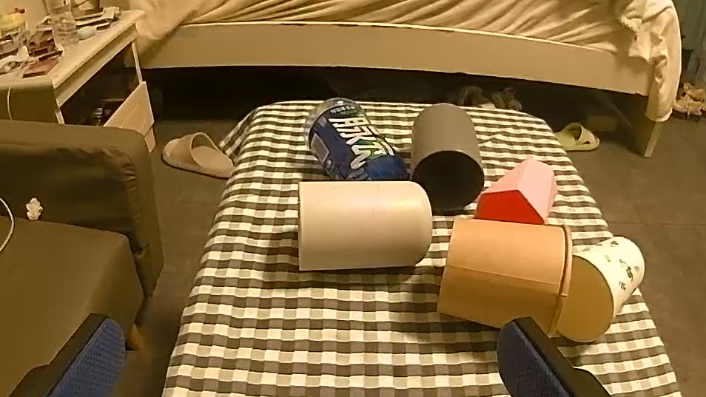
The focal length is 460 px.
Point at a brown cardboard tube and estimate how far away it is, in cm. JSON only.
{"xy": [505, 270], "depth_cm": 28.1}
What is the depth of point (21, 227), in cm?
70.4
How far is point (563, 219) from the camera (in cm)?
41.2
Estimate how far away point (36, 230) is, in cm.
69.8
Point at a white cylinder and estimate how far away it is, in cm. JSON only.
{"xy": [348, 222], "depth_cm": 33.4}
